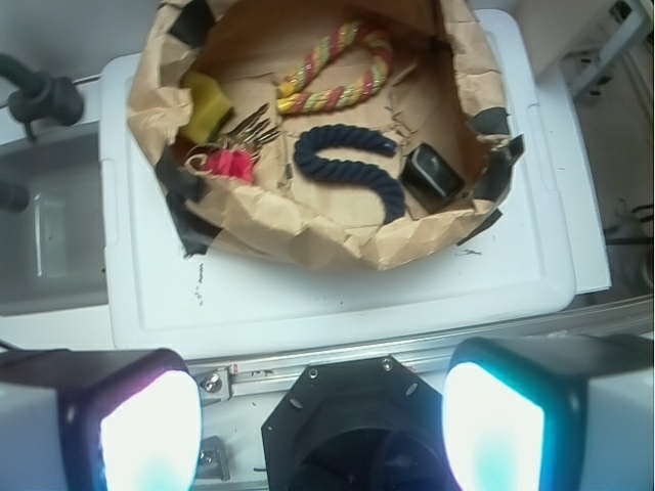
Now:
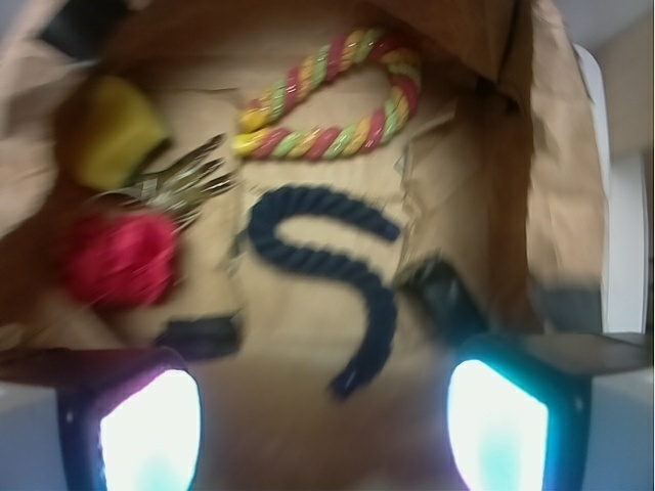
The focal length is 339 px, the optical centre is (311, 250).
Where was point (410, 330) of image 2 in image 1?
[416, 210]
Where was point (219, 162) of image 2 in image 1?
[268, 120]
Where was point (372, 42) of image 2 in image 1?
[356, 29]
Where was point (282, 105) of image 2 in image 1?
[304, 78]
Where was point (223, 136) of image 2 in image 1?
[267, 104]
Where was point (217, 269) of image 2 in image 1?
[278, 186]
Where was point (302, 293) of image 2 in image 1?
[336, 196]
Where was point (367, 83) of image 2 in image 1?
[357, 58]
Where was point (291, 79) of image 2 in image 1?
[307, 61]
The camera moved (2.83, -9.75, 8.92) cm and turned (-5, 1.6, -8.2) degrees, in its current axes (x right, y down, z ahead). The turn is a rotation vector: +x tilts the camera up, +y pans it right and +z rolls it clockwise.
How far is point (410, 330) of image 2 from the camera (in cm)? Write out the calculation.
Same point in image 1: (416, 210)
Lens distortion: small
With the camera's turn undone = (416, 210) rotated by (5, -1.6, 8.2) degrees = (414, 195)
Shift in y = 195 - 330 = -135 px
Pixels from centre = 195 - 250 = -55 px
Depth = (focal length · move down - pixels from centre · move ahead) / shift = (339 · (-9.75) - (-55) · 8.92) / (-135) = (-3305.25 - (-490.6)) / (-135) = -2814.65 / (-135) = 20.8 cm
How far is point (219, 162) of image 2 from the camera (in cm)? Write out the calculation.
Same point in image 1: (268, 120)
Lens distortion: small
With the camera's turn undone = (268, 120) rotated by (5, -1.6, 8.2) degrees = (278, 79)
Shift in y = 79 - 162 = -83 px
Pixels from centre = 79 - 250 = -171 px
Depth = (focal length · move down - pixels from centre · move ahead) / shift = (339 · (-9.75) - (-171) · 8.92) / (-83) = (-3305.25 - (-1525.32)) / (-83) = -1779.93 / (-83) = 21.4 cm
